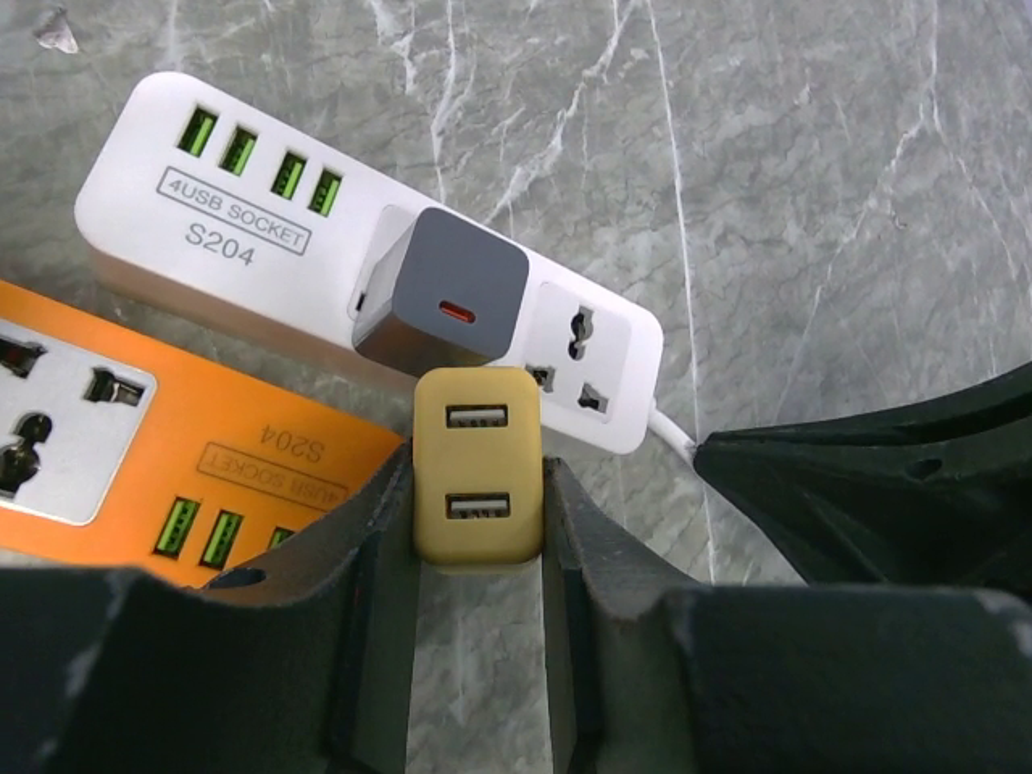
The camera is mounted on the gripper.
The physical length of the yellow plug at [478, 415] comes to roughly 39 mm.
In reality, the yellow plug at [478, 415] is 25 mm wide.
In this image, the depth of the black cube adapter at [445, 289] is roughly 134 mm.
